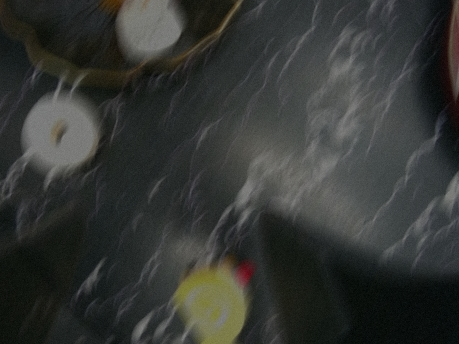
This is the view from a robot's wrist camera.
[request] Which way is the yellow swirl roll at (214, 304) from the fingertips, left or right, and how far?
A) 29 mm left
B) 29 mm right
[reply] B
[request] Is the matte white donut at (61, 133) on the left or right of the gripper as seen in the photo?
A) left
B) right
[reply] A
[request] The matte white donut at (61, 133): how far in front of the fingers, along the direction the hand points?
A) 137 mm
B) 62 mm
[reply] A
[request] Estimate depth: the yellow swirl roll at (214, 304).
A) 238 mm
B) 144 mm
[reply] A
